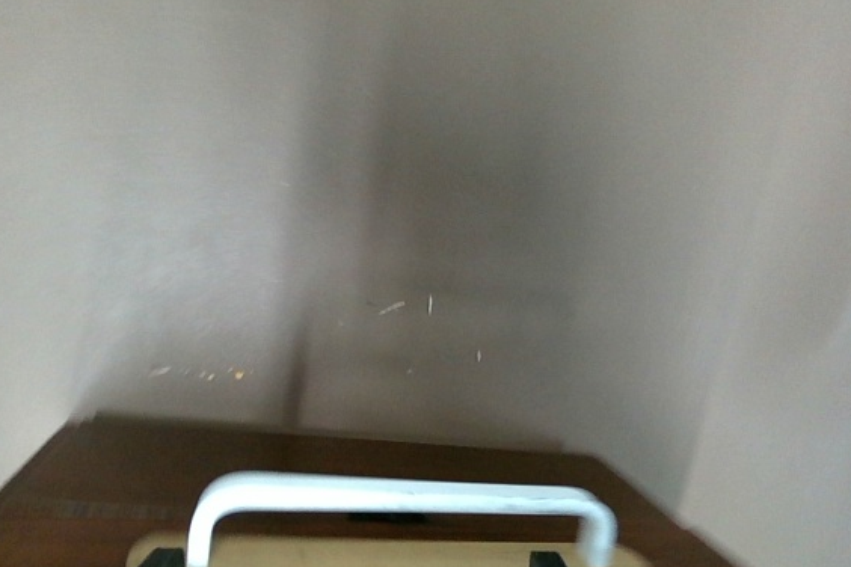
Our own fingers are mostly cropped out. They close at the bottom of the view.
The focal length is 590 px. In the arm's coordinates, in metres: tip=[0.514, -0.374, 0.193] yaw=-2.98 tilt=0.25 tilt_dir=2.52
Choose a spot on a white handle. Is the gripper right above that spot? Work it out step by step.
White handle: pixel (399, 507)
Going straight down, the gripper lands at: (341, 477)
Error right in the image ≈ 0.021 m
Error up in the image ≈ -0.014 m
Image right, in the arm's axes = (cos(yaw), sin(yaw)) = (cos(-2.98), sin(-2.98)) = (-0.987, -0.161)
Image up, in the arm's axes = (-sin(yaw), cos(yaw)) = (0.161, -0.987)
Move = error right × image right + error up × image up = 0.021 × (-0.987, -0.161) + (-0.014) × (0.161, -0.987) = (-0.023, 0.010) m
Goal = tip + move = (0.514, -0.374) + (-0.023, 0.010) = (0.491, -0.364) m
Distance to move = √((-0.023)² + 0.010²) = 0.025 m
Lined up (within 0.02 m)? 0.025 ≥ 0.02, so no
